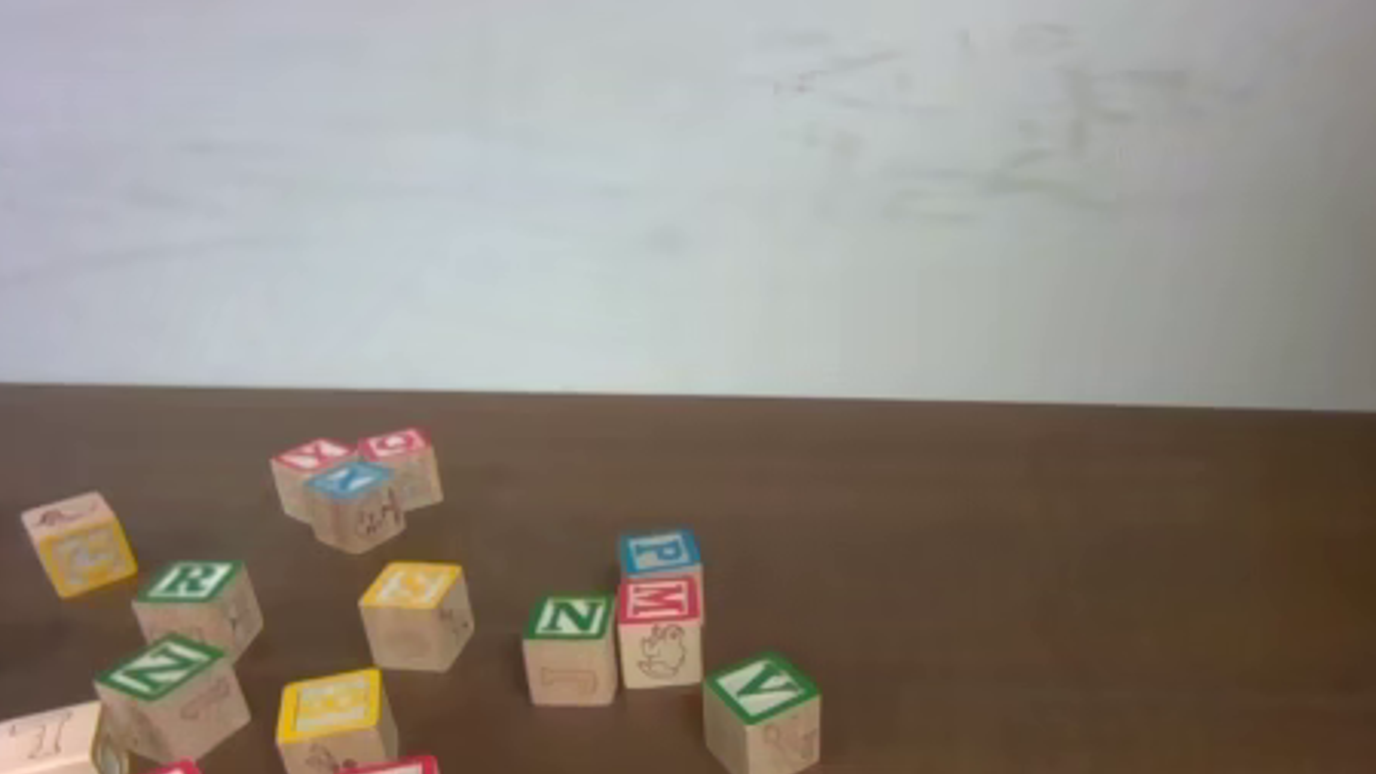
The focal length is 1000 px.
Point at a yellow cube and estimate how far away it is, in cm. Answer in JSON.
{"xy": [77, 536], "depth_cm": 42.1}
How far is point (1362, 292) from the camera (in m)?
0.590
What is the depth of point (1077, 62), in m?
0.531
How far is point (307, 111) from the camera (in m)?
0.546
